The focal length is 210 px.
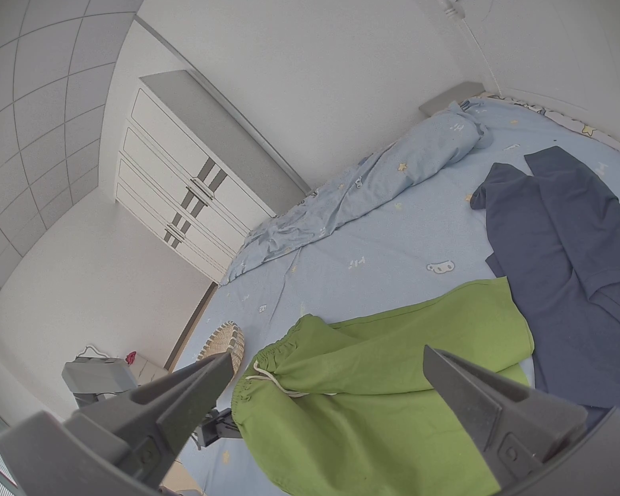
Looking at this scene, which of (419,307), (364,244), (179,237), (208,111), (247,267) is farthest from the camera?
(179,237)

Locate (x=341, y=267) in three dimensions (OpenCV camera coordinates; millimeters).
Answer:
(88, 55, 568)

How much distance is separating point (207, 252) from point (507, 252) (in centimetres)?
231.9

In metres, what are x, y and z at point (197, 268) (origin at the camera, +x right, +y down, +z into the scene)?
(-1.385, 0.239, 2.355)

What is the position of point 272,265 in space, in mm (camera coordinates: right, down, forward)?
(-175, 80, 957)

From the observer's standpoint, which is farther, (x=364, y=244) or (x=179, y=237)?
(x=179, y=237)

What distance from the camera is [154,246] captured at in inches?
95.61

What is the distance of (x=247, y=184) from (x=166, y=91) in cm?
97.5

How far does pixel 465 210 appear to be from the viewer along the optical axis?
0.381m

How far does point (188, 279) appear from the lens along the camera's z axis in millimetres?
2671

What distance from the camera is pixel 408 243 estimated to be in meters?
0.446

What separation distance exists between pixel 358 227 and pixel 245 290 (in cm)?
64.4

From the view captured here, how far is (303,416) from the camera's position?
0.261m

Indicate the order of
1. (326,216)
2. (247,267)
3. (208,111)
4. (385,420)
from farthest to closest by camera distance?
(208,111) → (247,267) → (326,216) → (385,420)

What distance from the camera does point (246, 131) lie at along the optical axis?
1.607 metres

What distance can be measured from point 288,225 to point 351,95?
1079mm

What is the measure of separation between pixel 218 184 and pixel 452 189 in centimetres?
148.4

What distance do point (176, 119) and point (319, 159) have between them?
3.738 feet

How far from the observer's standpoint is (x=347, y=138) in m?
1.477

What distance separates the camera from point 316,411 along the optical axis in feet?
0.939

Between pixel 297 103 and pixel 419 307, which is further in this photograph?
pixel 297 103

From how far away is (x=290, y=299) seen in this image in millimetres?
641

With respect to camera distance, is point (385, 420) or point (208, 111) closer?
point (385, 420)
